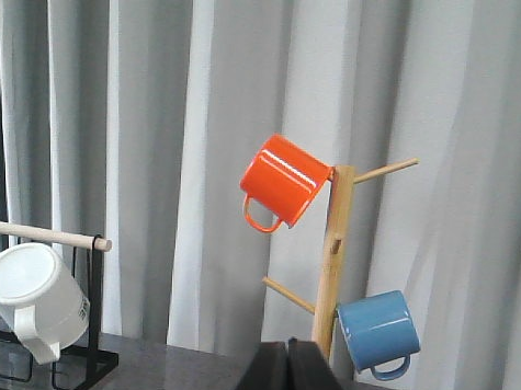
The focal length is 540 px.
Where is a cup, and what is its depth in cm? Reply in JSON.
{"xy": [377, 325], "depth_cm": 53.0}
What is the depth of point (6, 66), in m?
0.76
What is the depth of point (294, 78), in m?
0.68
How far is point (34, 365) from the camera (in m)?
0.66
